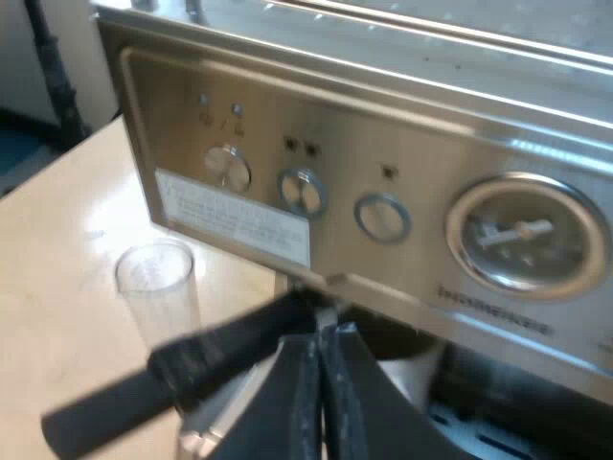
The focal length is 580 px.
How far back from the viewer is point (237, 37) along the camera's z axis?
17.4cm

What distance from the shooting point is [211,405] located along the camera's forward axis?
38.9 centimetres

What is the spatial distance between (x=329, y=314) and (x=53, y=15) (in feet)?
4.678

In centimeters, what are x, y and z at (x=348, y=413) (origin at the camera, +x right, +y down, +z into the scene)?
(0.5, 2.5, 8.6)

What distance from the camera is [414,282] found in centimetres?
20.4

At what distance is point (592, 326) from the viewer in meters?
0.180

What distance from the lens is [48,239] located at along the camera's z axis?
576 mm

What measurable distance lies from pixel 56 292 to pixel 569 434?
1.397ft

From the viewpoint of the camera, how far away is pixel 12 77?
171.7 cm

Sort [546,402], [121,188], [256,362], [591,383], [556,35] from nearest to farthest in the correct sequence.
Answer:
[556,35], [591,383], [256,362], [546,402], [121,188]

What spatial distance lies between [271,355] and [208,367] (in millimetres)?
30

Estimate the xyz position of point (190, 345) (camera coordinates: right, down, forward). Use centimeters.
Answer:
(-5.2, 4.4, 24.5)

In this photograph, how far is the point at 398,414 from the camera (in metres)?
0.080

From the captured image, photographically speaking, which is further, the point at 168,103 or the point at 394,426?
the point at 168,103

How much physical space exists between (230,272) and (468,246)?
0.383 metres

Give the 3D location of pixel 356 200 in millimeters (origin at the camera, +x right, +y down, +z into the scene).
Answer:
(14, -13, 191)

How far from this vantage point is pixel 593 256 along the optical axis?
0.165 metres

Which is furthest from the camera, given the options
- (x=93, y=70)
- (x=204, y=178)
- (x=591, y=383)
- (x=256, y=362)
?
(x=93, y=70)

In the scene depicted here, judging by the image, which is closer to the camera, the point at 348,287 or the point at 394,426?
the point at 394,426

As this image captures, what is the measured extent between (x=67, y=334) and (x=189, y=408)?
0.967 feet

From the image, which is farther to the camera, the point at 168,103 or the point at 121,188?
the point at 121,188

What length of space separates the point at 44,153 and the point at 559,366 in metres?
1.923

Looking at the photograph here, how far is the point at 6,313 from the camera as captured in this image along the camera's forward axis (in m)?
0.508
